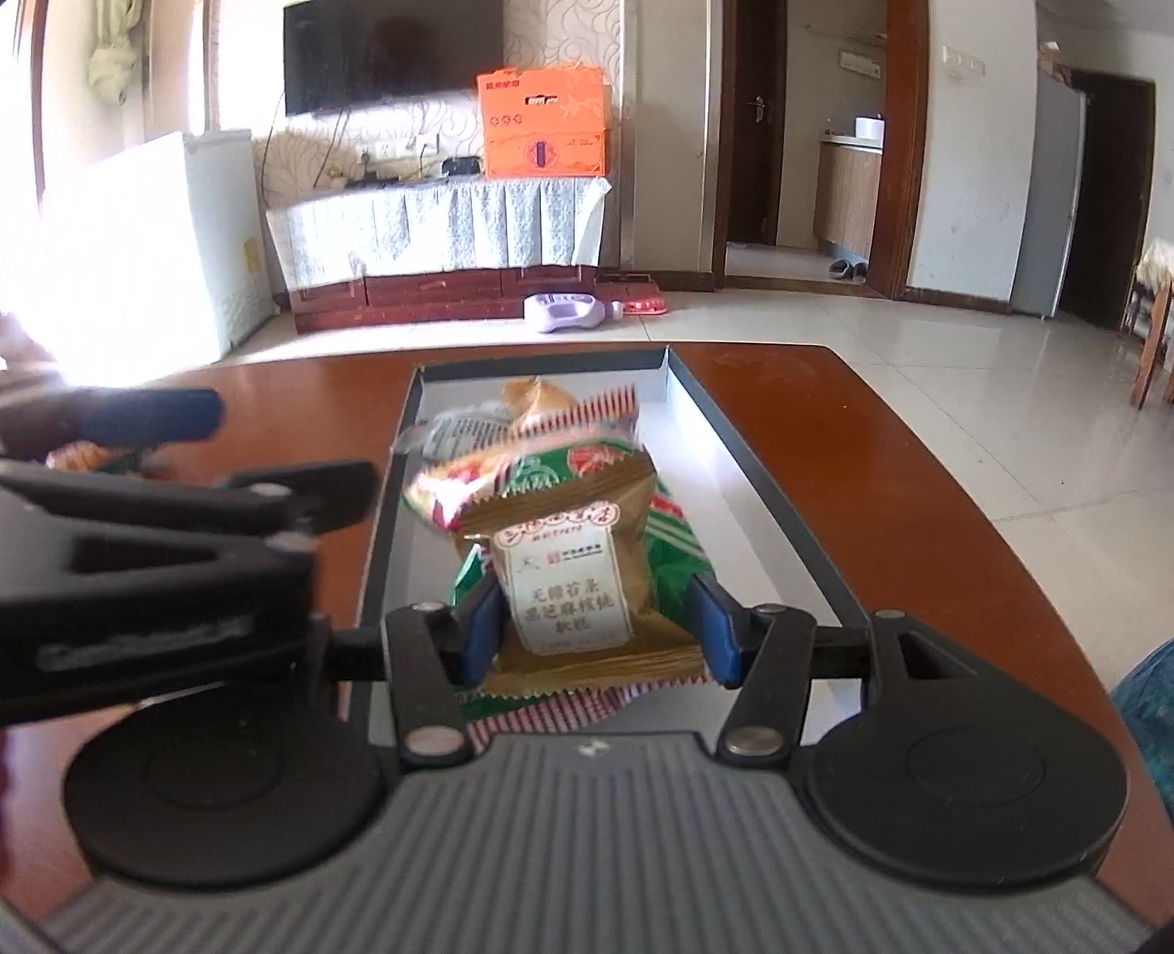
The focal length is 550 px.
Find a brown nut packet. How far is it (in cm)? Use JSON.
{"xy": [569, 544], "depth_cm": 11.4}
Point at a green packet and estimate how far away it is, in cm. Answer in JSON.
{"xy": [536, 468], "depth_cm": 14.1}
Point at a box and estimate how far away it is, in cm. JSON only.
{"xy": [544, 120], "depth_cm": 152.8}
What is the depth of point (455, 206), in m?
1.663
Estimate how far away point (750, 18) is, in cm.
256.9
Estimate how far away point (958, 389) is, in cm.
152.0
